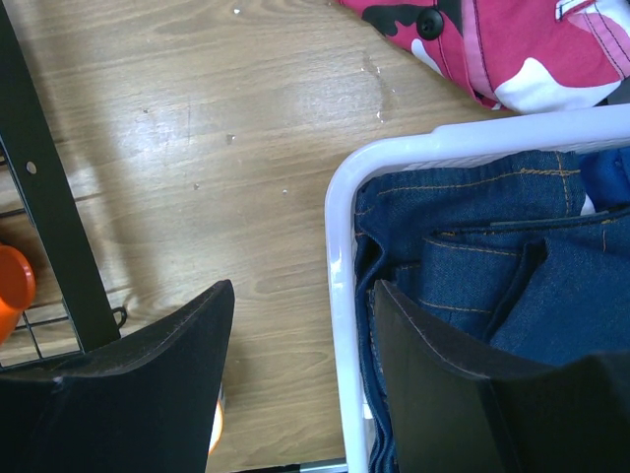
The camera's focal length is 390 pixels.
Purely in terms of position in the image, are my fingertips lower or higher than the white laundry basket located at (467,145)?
lower

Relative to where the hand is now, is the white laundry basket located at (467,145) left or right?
right

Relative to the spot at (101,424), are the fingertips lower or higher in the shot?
higher

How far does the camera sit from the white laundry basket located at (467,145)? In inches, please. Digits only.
8.0

